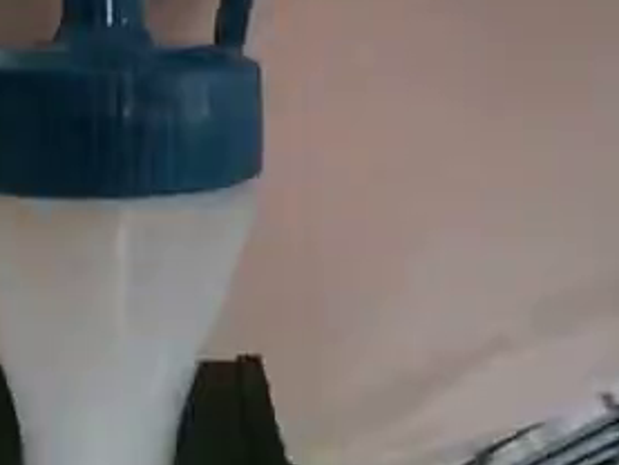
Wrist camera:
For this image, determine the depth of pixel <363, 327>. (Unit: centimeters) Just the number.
49.6

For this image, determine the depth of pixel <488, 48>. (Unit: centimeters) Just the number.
28.8

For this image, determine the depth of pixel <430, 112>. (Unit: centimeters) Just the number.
31.1

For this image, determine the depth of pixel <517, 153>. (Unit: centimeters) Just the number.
36.9

